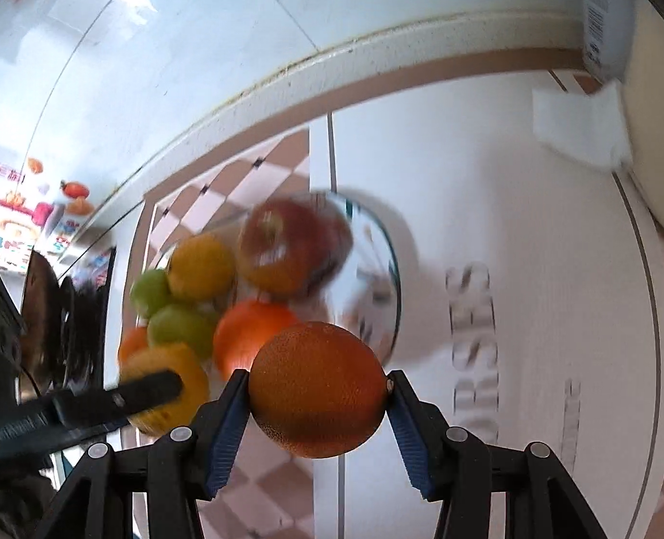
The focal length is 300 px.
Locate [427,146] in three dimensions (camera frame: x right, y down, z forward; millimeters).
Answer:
(75, -98, 212)

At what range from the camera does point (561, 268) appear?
14.6cm

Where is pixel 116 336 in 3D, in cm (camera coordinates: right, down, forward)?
(-32.7, 9.5, 35.7)

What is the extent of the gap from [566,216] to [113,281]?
0.592 meters

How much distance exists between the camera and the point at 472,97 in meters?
0.204

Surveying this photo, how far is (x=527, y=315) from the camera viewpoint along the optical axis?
0.150 m

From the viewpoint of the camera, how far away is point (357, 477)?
0.165 meters

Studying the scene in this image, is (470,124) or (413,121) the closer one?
(470,124)

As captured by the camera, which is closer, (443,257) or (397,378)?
(397,378)

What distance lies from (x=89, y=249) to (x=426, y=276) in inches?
28.57

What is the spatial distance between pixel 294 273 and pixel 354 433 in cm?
9.9

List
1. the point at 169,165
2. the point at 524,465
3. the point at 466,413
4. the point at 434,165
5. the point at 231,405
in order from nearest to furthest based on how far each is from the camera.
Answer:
the point at 524,465, the point at 231,405, the point at 466,413, the point at 434,165, the point at 169,165

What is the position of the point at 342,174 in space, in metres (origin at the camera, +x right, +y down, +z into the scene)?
(0.009, -0.080, 0.240)

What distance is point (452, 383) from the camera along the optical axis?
160 millimetres

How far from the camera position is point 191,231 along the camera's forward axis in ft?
1.043

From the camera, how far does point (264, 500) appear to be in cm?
18.7

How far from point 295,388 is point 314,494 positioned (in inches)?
5.89

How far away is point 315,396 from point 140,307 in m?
0.228

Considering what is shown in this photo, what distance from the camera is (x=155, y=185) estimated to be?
0.394 m

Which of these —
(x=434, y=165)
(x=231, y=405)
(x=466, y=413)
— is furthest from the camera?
(x=434, y=165)

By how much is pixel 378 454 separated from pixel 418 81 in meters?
0.311

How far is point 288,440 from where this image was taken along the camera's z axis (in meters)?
0.091

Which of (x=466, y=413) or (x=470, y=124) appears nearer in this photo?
(x=466, y=413)
